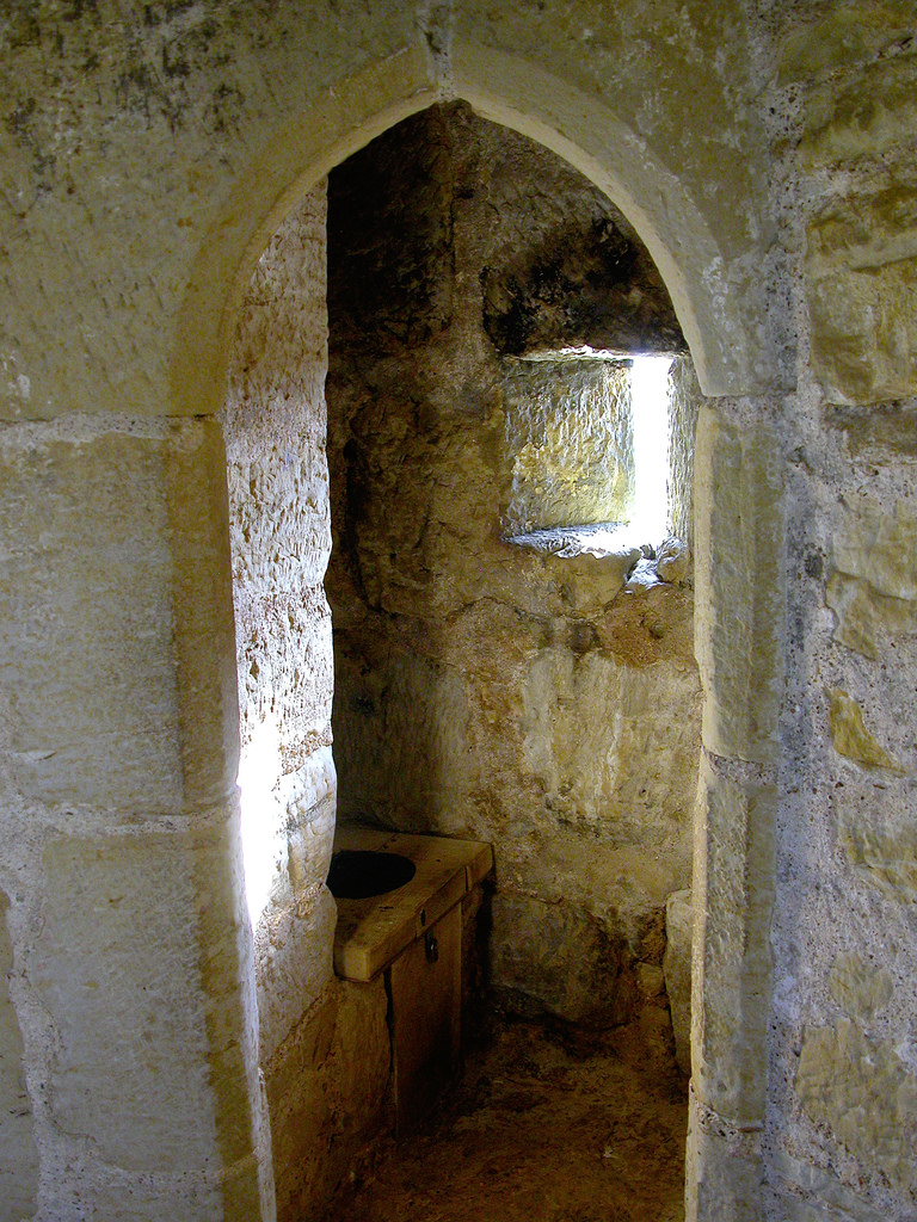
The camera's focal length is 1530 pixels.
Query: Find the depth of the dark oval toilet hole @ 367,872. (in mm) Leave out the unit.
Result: 3163
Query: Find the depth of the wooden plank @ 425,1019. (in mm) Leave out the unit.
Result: 3156
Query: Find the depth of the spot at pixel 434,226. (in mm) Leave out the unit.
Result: 3095
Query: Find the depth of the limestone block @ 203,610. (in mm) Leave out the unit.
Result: 2093
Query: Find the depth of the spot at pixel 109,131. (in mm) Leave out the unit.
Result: 1991
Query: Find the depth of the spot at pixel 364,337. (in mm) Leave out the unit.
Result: 3196
